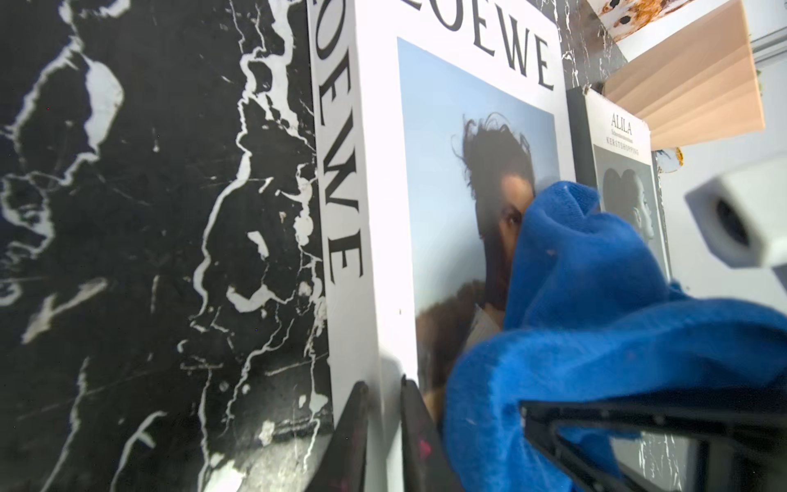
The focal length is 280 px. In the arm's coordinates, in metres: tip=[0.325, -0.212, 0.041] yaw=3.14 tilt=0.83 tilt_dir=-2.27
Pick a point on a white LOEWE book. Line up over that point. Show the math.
White LOEWE book: pixel (441, 113)
Going straight down, the gripper lands at: (387, 396)
Error right in the picture ≈ 0.034 m
Error up in the picture ≈ 0.111 m
Picture right, in the arm's axes = (cos(yaw), sin(yaw)) = (cos(3.14), sin(3.14)) = (-1.000, 0.002)
Picture up, in the arm's axes = (-sin(yaw), cos(yaw)) = (-0.002, -1.000)
Move = error right · picture right + error up · picture up = 0.034 · (-1.000, 0.002) + 0.111 · (-0.002, -1.000) = (-0.034, -0.111) m
Goal = tip + move = (0.325, -0.212) + (-0.034, -0.111) = (0.291, -0.323) m
Length of the move = √((-0.034)² + (-0.111)²) = 0.116 m
Lined up already (within 0.02 m)? 0.116 ≥ 0.02, so no
